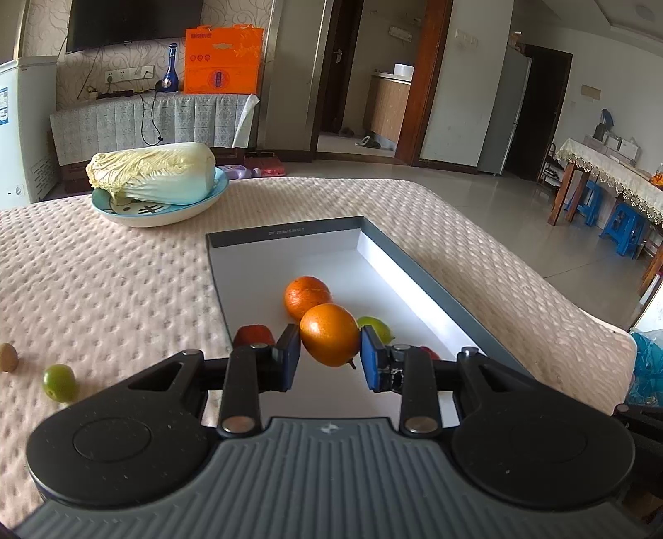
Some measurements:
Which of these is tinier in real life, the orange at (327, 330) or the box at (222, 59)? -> the orange
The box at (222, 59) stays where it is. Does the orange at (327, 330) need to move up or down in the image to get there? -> up
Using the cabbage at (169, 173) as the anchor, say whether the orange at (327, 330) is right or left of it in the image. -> right
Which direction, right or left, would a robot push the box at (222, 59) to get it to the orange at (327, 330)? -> right
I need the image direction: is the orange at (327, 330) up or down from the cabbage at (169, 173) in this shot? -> down
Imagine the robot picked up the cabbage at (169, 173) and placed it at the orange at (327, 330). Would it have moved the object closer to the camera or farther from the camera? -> closer
